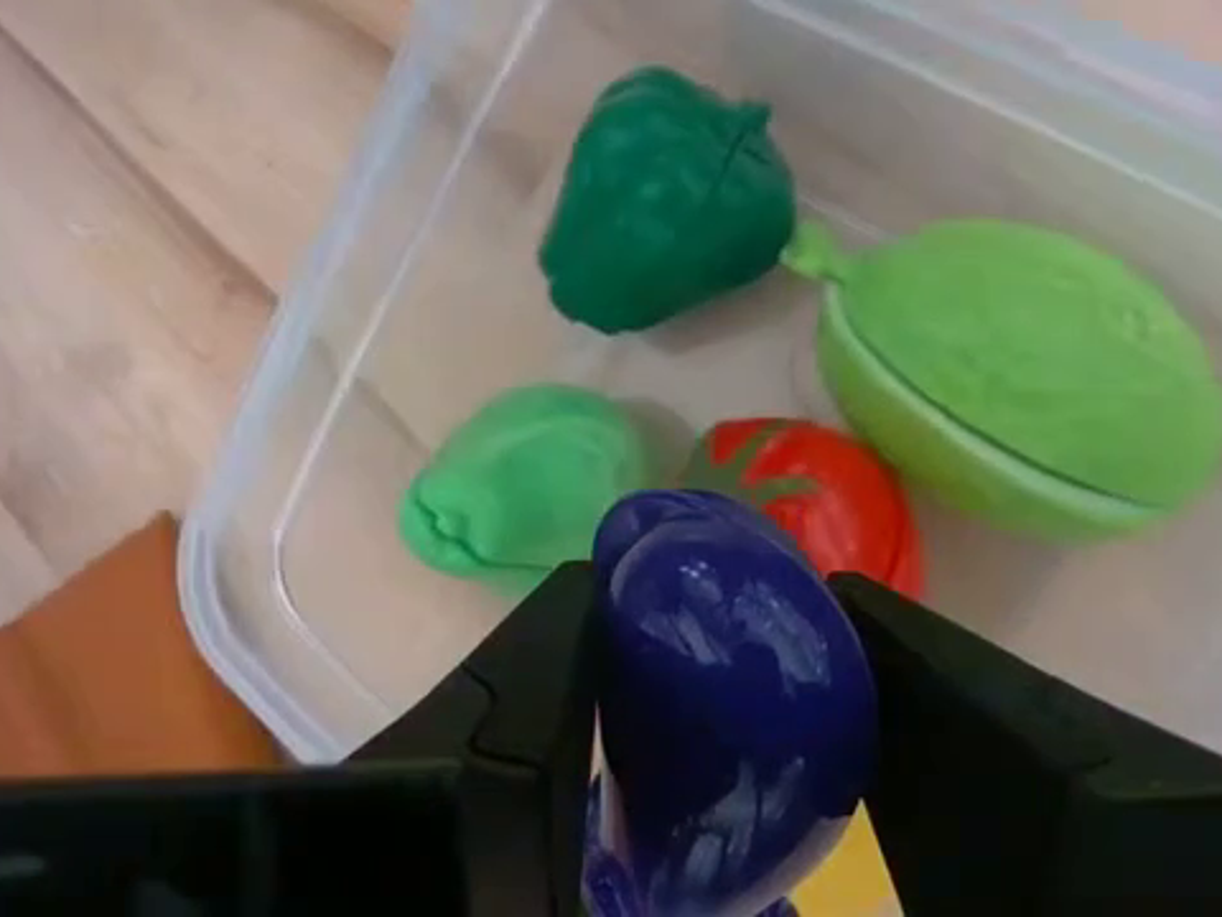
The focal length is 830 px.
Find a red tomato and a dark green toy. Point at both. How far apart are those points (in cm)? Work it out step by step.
Red tomato: at (790, 467), depth ≈ 14.3 cm
Dark green toy: at (675, 212), depth ≈ 15.3 cm
Difference across the image ≈ 5.1 cm
Depth difference = 15.3 - 14.3 = 1.0 cm
Distance = √(difference across the image² + depth difference²) = √(5.1² + 1.0²) = 5.2 cm
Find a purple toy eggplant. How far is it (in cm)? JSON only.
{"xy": [739, 696], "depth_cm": 8.1}
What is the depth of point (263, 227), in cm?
25.5
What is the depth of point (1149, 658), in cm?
16.3
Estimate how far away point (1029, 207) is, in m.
0.171
